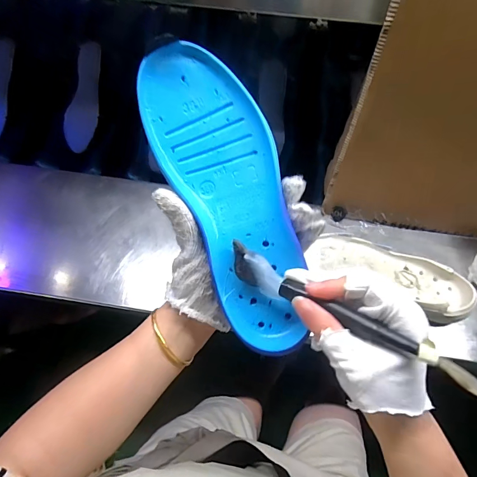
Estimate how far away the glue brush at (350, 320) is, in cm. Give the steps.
Edges: (233, 254), (434, 365)
Real span across the view ≈ 17.0 cm
Span in the image = √((434 - 233)² + (365 - 254)²) = 230 px
Focal length ≈ 350 px
Depth = focal length × real span / span in the image = 350 × 17.0 / 230 = 25.9 cm
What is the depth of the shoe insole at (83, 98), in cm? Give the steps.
Edges: (93, 42), (75, 153)
Real span across the view ≈ 23.6 cm
Span in the image = √((93 - 75)² + (153 - 42)²) = 112 px
Depth = focal length × real span / span in the image = 350 × 23.6 / 112 = 73.8 cm
